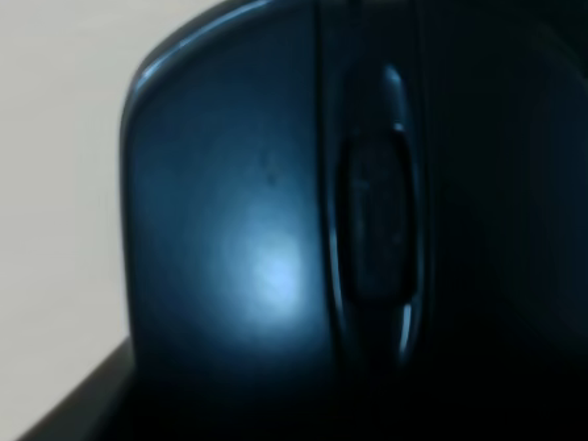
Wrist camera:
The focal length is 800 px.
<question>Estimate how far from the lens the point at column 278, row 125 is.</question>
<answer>around 8.9 centimeters</answer>
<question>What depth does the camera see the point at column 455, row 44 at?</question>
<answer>around 9.1 centimeters</answer>
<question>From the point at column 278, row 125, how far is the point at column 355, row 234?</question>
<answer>around 1.5 centimeters</answer>
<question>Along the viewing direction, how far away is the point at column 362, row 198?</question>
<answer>around 8.8 centimeters</answer>
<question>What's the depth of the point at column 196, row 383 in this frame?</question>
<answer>around 9.3 centimeters</answer>
